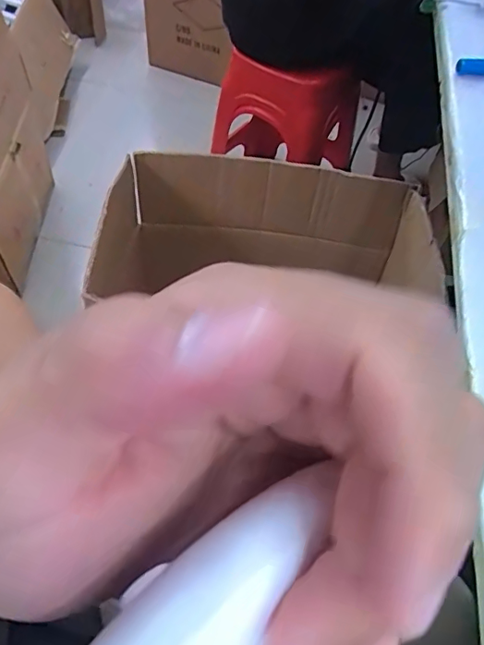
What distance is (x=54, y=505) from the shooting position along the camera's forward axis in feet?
0.27

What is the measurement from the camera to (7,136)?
1262mm

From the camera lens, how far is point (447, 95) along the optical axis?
569mm

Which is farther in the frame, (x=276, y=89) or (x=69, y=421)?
(x=276, y=89)

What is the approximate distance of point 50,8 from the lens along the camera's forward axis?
218.2 cm

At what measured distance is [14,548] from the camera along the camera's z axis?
8.6 cm

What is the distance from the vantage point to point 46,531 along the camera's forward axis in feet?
0.28

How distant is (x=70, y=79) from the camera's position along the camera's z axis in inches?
87.59

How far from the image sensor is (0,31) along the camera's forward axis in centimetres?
124.9

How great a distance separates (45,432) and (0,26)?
1501 millimetres

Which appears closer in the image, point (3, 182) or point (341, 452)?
point (341, 452)

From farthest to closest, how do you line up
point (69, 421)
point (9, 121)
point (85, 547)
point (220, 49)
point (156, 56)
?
1. point (156, 56)
2. point (220, 49)
3. point (9, 121)
4. point (85, 547)
5. point (69, 421)

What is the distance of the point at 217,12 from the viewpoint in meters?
1.82

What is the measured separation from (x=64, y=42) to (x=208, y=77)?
0.64 m

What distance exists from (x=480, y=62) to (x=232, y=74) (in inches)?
35.19

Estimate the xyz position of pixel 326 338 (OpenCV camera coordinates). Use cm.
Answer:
(1.2, 0.2, 7.5)

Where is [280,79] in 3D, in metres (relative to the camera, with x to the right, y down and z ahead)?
(0.093, -0.584, 1.218)

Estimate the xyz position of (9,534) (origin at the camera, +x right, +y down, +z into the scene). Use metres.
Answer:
(-0.037, 0.034, 0.084)

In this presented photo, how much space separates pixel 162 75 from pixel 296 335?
2473mm

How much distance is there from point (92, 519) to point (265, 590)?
0.03 meters

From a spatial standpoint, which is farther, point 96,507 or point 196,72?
point 196,72

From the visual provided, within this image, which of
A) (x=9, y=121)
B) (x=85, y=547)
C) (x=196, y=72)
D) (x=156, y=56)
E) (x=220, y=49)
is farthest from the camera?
(x=156, y=56)

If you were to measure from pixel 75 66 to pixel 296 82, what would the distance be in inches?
59.00
